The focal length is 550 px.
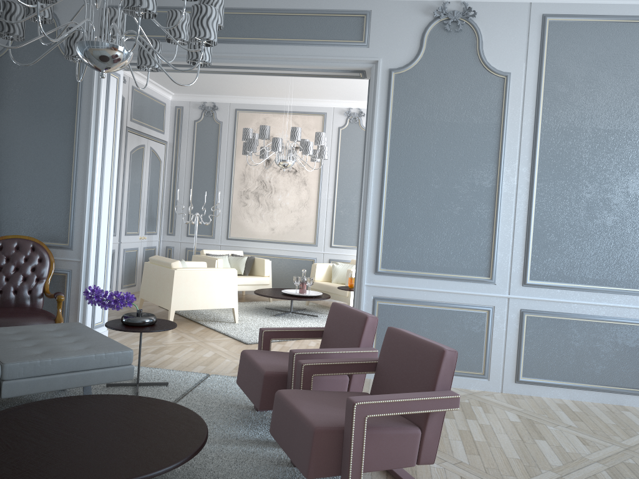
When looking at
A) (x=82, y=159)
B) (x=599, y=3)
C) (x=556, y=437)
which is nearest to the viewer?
(x=556, y=437)

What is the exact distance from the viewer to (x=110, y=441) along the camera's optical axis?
6.53 feet

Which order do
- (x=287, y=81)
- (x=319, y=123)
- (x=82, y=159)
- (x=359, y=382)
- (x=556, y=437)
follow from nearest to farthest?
(x=359, y=382) < (x=556, y=437) < (x=82, y=159) < (x=287, y=81) < (x=319, y=123)

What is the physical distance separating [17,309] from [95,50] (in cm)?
236

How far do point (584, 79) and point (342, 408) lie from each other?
2842 mm

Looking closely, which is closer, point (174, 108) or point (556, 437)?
point (556, 437)

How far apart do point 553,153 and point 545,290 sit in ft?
3.06

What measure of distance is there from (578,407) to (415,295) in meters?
1.24

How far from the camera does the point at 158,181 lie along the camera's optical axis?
7.69 m

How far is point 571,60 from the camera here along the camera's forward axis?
3.71 metres

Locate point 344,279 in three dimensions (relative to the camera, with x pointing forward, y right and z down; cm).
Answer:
(693, 32, 63)

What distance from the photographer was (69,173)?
13.7 feet

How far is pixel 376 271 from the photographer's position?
3.88 m

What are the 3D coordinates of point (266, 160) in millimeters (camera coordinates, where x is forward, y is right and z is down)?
(7709, -743, -965)

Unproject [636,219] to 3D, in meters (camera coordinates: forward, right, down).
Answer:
(3.66, 2.10, -0.07)

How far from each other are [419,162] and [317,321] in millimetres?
2649

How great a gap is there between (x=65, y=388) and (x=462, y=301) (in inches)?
98.8

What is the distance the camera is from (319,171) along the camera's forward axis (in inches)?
299

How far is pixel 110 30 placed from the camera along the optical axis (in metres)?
2.28

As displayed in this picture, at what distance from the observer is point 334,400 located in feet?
7.44

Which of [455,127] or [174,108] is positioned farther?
[174,108]

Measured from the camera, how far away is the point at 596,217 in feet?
12.1

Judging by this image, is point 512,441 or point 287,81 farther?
point 287,81
